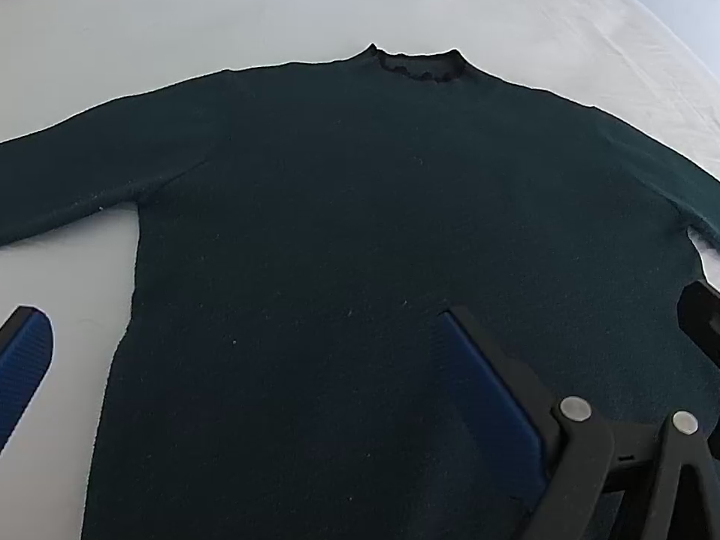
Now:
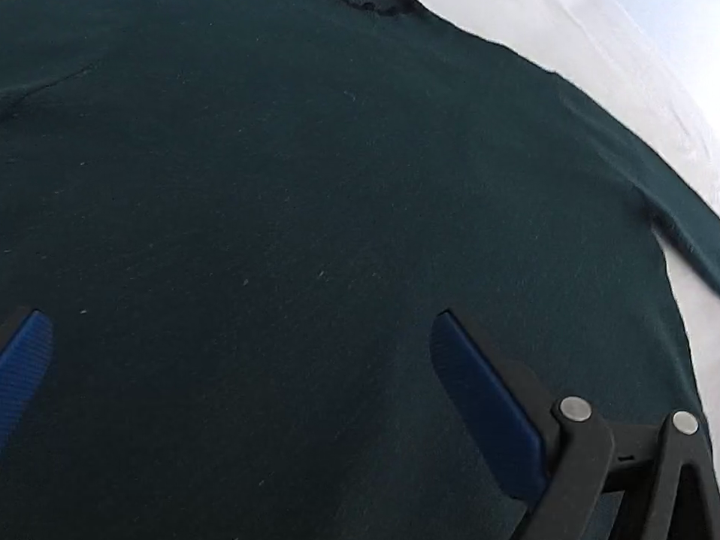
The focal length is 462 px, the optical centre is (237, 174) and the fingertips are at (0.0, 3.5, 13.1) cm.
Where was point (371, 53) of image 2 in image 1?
[431, 121]
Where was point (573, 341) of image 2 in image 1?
[611, 343]
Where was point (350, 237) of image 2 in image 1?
[422, 277]
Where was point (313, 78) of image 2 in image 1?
[385, 151]
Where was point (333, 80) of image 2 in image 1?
[402, 150]
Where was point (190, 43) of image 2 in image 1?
[285, 132]
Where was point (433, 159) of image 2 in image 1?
[486, 206]
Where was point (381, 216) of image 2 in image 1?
[446, 257]
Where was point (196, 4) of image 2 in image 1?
[282, 95]
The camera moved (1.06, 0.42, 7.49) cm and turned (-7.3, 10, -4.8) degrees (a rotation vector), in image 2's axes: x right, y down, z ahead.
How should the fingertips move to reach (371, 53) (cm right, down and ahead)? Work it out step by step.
Match in image 1: (431, 121)
Lens distortion: too large to triangulate
Depth ≈ 32.0 cm
Right of the camera ≈ 9.8 cm
Down from the camera ≈ -8.8 cm
From the fingertips = (right, down, depth) - fingertips = (9.8, -8.8, 32.0) - (0.0, 3.5, 13.1) = (9.8, -12.3, 18.9) cm
Would closing now pinch that exact spot? no
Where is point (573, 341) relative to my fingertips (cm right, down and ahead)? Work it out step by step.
Match in image 1: (611, 343)
Lens distortion: too large to triangulate
Depth ≈ 19.8 cm
Right of the camera ≈ 19.1 cm
Down from the camera ≈ 9.5 cm
From the fingertips = (right, down, depth) - fingertips = (19.1, 9.5, 19.8) - (0.0, 3.5, 13.1) = (19.1, 6.0, 6.7) cm
Would closing now pinch that exact spot? no
